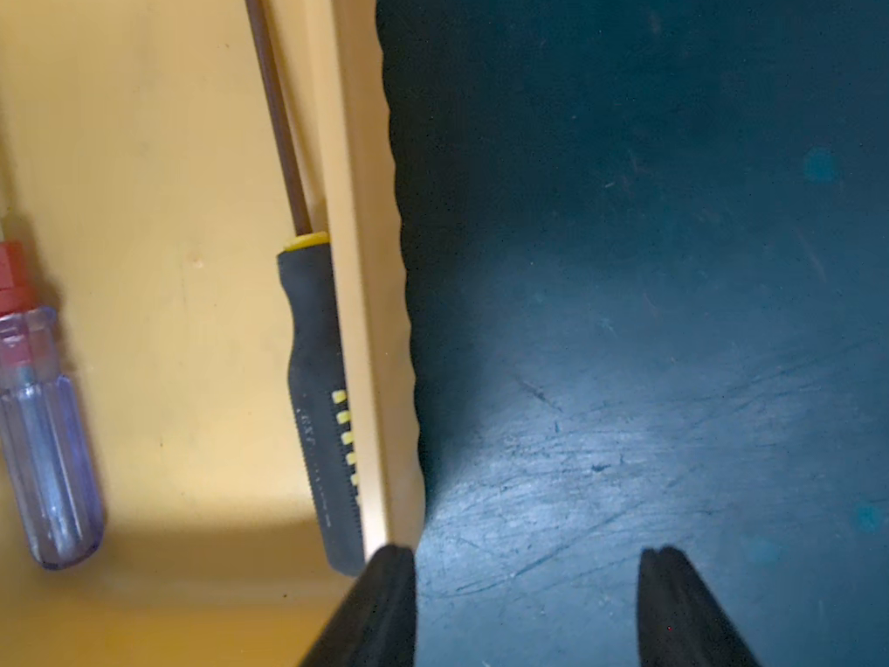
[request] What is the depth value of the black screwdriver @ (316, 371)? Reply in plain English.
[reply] About 175 mm.
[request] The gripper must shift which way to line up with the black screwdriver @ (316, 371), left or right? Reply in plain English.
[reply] My answer: left.
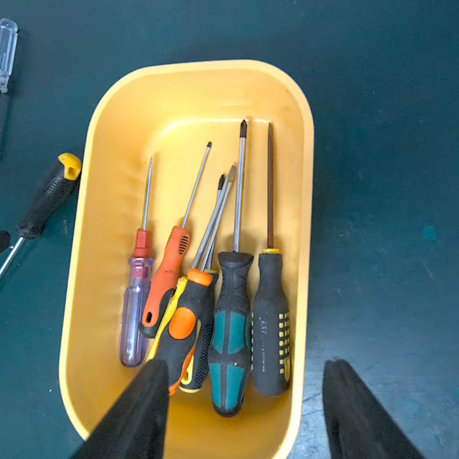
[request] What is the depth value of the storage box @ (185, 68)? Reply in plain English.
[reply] About 226 mm.
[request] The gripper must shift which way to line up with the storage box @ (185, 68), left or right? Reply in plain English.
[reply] My answer: left.
